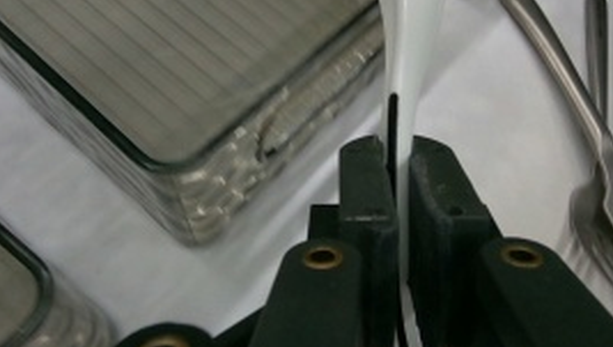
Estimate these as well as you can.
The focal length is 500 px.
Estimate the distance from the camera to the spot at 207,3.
The camera is 246 millimetres from the spot at 207,3.
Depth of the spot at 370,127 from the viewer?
It's roughly 230 millimetres from the lens.
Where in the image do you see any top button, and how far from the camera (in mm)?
I don't see the top button anywhere in the frame.
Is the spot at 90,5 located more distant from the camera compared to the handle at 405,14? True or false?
true
